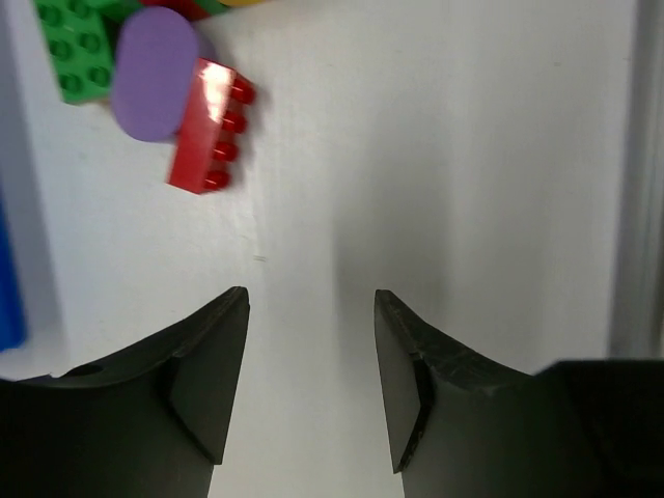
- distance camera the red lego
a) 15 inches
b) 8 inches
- b)
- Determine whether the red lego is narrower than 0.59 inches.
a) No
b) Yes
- a)
